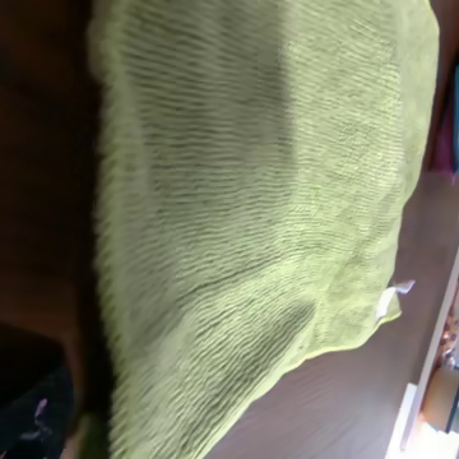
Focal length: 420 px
how far till the fingertips are even with the green cloth near <267, 94>
(in mm) No need to be exact. Just the number.
69
how far is the green cloth near <267, 94> off the gripper centerline, left or right? (in mm) No need to be exact.
right 3
